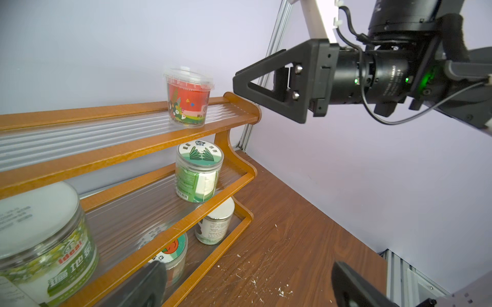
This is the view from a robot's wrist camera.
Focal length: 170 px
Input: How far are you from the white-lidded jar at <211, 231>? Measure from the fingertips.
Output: 32.2cm
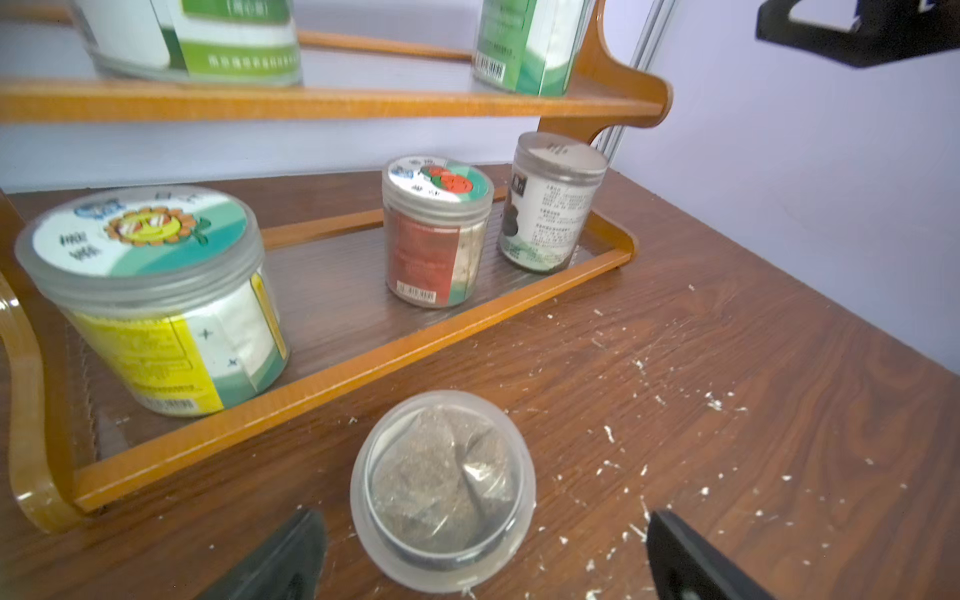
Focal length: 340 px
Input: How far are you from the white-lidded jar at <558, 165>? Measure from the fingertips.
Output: 26.7cm
